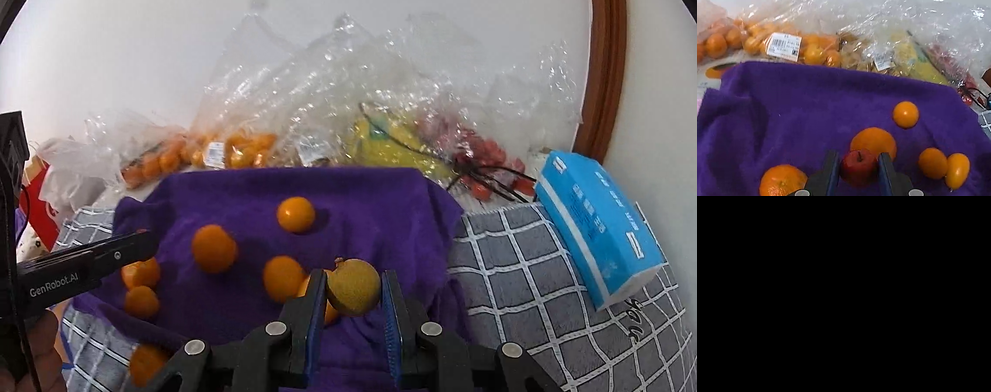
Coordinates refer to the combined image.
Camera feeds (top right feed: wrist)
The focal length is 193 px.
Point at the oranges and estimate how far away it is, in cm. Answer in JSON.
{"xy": [873, 142], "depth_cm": 16.8}
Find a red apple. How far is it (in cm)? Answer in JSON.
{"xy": [860, 166], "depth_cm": 11.2}
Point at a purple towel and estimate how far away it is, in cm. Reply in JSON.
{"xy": [786, 117], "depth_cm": 20.4}
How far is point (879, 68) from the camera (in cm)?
29.8
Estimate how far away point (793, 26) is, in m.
0.276
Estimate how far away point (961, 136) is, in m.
0.259
